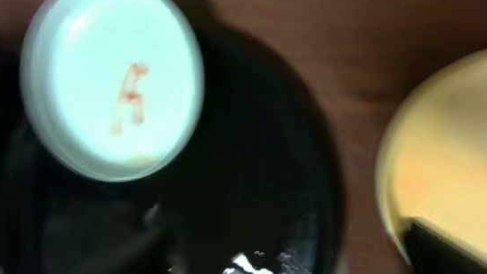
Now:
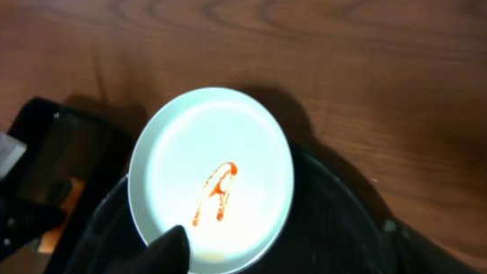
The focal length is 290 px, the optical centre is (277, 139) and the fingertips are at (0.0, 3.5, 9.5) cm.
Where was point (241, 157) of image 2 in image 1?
[148, 56]
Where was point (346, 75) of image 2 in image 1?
out of view
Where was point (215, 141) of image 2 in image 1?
[118, 41]
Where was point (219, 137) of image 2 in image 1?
[121, 35]
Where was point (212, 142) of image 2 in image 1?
[115, 42]
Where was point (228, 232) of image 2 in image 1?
[148, 136]
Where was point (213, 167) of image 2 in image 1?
[124, 68]
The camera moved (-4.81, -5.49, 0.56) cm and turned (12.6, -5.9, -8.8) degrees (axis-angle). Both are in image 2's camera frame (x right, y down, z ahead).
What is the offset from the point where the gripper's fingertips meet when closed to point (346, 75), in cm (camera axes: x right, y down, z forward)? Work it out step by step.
Same point in image 1: out of view, so can't triangulate
Depth by eye ≈ 31.2 cm
Right of the camera = (x − centre x) × depth ÷ focal length = (346 − 277) × 31.2 ÷ 290 = 7.4 cm
Down from the camera = (y − centre y) × depth ÷ focal length = (75 − 139) × 31.2 ÷ 290 = -6.9 cm
Offset = (right, down, depth) − fingertips = (7.4, -6.9, 31.2) − (0.0, 3.5, 9.5) = (7.4, -10.4, 21.7) cm
Between the fingers? no
